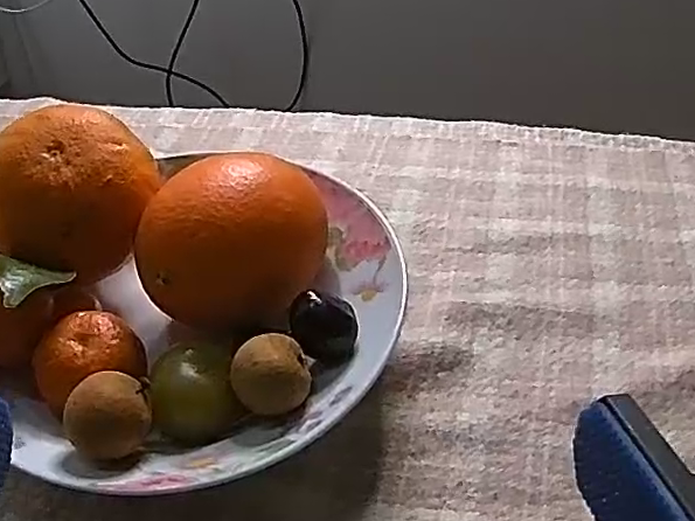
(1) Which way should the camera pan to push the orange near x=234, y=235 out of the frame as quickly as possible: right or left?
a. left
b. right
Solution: b
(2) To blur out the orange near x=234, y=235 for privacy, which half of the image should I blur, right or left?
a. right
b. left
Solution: b
